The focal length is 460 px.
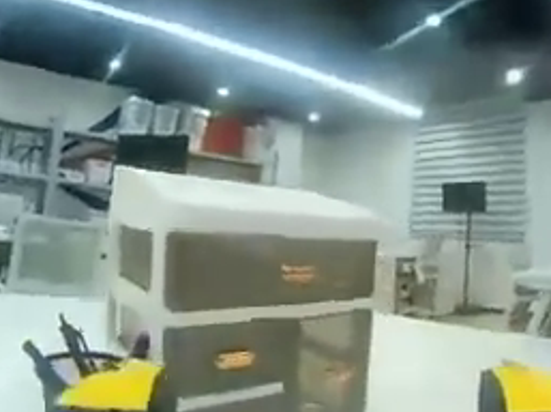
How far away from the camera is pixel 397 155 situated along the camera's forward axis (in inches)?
220.76

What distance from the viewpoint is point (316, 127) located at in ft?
21.177

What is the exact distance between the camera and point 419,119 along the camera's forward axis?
5.433m

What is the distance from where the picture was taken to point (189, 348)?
0.325 meters

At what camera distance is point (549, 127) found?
435.3 cm

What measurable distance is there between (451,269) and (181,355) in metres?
4.885

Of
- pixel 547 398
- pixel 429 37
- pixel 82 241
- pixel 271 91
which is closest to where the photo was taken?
pixel 547 398

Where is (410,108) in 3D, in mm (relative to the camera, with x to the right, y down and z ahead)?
(1709, -1227, 5474)

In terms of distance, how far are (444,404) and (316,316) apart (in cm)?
24.0

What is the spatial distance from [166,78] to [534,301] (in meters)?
4.633

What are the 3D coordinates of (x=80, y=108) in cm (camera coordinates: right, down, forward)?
(-237.2, -110.4, 500.6)

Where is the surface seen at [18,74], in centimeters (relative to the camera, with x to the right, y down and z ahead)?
(-304.1, -141.9, 449.9)

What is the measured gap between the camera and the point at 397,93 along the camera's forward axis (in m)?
5.126

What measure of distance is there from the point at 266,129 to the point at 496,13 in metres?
3.508

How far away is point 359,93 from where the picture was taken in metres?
5.038

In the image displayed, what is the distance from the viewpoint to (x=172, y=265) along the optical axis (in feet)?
1.047

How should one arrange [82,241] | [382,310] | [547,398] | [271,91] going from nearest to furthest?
1. [547,398]
2. [82,241]
3. [382,310]
4. [271,91]

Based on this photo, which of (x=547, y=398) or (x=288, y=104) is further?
(x=288, y=104)

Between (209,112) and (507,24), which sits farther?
(209,112)

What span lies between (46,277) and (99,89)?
3.948 metres

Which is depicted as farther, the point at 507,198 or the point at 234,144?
the point at 234,144

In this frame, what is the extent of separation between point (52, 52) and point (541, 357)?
17.201 feet

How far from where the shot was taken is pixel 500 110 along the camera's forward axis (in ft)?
15.570
